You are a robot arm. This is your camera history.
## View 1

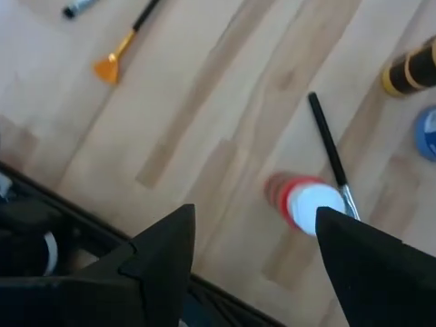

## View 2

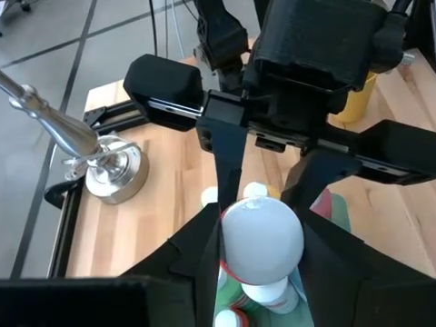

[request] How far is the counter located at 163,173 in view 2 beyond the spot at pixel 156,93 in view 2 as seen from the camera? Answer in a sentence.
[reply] Compared with the spot at pixel 156,93 in view 2, the counter located at 163,173 in view 2 is farther from the lens by 42.4 cm.
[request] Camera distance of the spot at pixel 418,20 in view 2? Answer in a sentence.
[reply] Along the camera's viewing axis, the spot at pixel 418,20 in view 2 is 50.9 cm out.
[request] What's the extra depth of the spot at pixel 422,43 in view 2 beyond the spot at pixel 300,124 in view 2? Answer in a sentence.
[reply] The distance from the camera to the spot at pixel 422,43 in view 2 exceeds that to the spot at pixel 300,124 in view 2 by 36.0 cm.
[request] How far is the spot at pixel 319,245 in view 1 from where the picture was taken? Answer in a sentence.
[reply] The spot at pixel 319,245 in view 1 lies at roughly 10.1 cm from the camera.
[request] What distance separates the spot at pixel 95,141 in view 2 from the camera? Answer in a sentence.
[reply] The camera's distance to the spot at pixel 95,141 in view 2 comes out to 52.6 cm.
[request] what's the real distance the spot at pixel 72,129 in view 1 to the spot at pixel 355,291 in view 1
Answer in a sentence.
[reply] A straight line from the spot at pixel 72,129 in view 1 to the spot at pixel 355,291 in view 1 would be 24.6 cm long.
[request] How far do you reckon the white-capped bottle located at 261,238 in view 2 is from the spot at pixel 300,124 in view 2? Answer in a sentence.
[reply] The segment joining the white-capped bottle located at 261,238 in view 2 and the spot at pixel 300,124 in view 2 has a length of 10.2 cm.
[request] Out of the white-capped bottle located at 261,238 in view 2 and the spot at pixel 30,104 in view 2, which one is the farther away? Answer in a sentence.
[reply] Comparing how far the white-capped bottle located at 261,238 in view 2 and the spot at pixel 30,104 in view 2 are from the camera, the farther is the spot at pixel 30,104 in view 2.
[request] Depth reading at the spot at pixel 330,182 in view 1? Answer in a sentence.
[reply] The camera depth at the spot at pixel 330,182 in view 1 is 24.8 cm.
